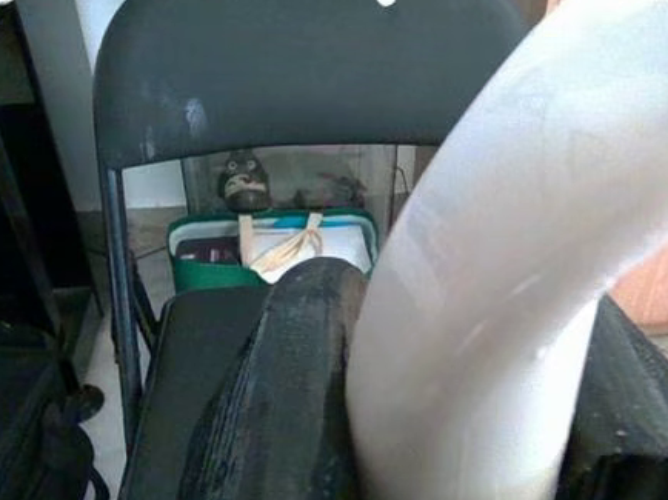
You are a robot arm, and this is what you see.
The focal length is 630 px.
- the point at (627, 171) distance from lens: 5.3 centimeters.
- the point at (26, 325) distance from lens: 91.2 centimeters.
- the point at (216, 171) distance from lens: 129.2 centimeters.
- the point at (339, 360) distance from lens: 6.5 centimeters.
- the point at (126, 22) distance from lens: 57.3 centimeters.
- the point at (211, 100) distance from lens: 58.2 centimeters.
